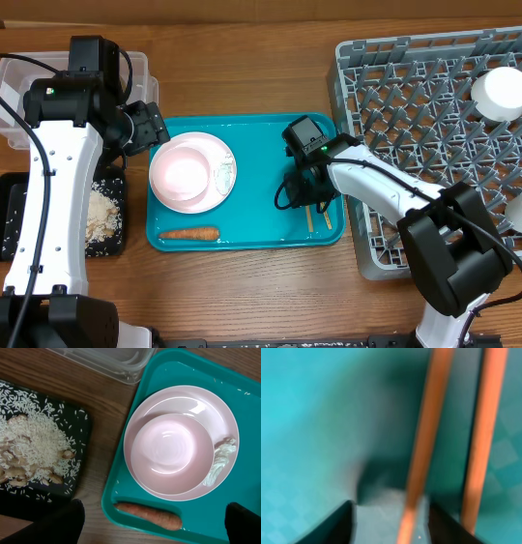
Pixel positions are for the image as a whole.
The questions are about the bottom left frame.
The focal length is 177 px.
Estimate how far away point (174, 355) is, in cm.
26.2
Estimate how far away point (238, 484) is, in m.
0.327
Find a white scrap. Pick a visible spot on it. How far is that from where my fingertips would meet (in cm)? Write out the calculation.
Where the fingertips would meet: at (153, 509), depth ≈ 9.5 cm
White scrap: at (219, 459), depth ≈ 28.9 cm
Forward = object depth - fingertip depth = 28.9 - 9.5 = 19.4 cm
Right of the fingertips ≈ 10.7 cm
Down from the fingertips ≈ -1.3 cm
Distance = sqrt(forward^2 + right^2 + down^2) = sqrt(19.4^2 + 10.7^2 + (-1.3)^2) = 22.2 cm
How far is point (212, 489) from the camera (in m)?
0.300
